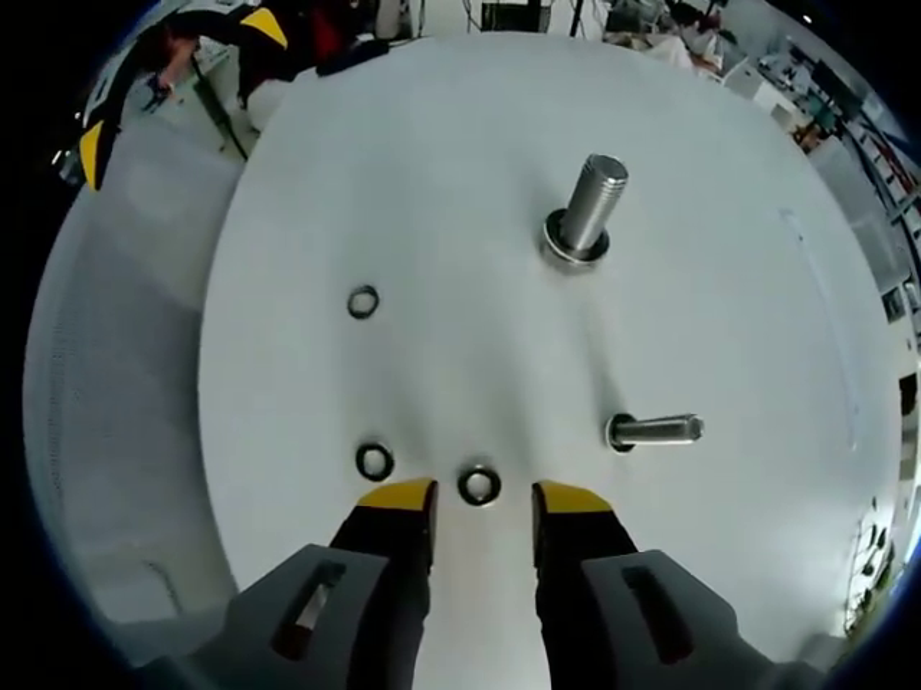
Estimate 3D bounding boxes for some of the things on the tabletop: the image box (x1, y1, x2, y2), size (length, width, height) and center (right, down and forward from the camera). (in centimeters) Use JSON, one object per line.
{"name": "silver metal bolt", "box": [604, 414, 704, 453], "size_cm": [1.7, 1.2, 5.8], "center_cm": [7.1, 3.3, 9.8]}
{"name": "silver metal bolt", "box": [544, 154, 629, 269], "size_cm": [3.3, 2.5, 6.4], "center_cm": [5.4, -5.6, 12.3]}

